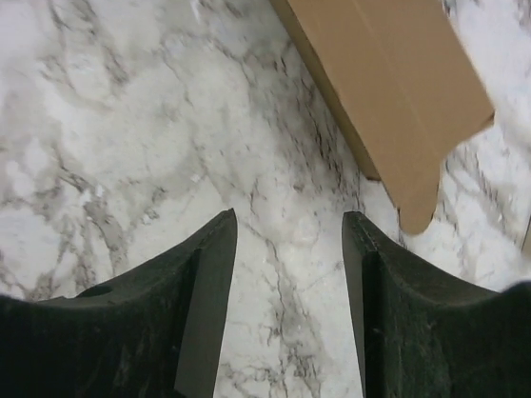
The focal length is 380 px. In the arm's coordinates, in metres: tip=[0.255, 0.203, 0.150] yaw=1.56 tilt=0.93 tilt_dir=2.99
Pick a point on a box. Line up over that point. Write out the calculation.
Box: pixel (383, 55)
Going straight down, the gripper lands at: (258, 201)
Offset right in the image ~ 0.064 m
Offset up in the image ~ 0.088 m
Image right, in the arm's axes = (cos(yaw), sin(yaw)) = (cos(1.56), sin(1.56)) = (0.011, 1.000)
Image up, in the arm's axes = (-sin(yaw), cos(yaw)) = (-1.000, 0.011)
Move = offset right * image right + offset up * image up = 0.064 * (0.011, 1.000) + 0.088 * (-1.000, 0.011) = (-0.087, 0.065) m
Goal = tip + move = (0.255, 0.203) + (-0.087, 0.065) = (0.168, 0.268) m
Length of the move = sqrt((-0.087)**2 + 0.065**2) = 0.109 m
Lined up already (within 0.02 m)? 0.109 >= 0.02, so no
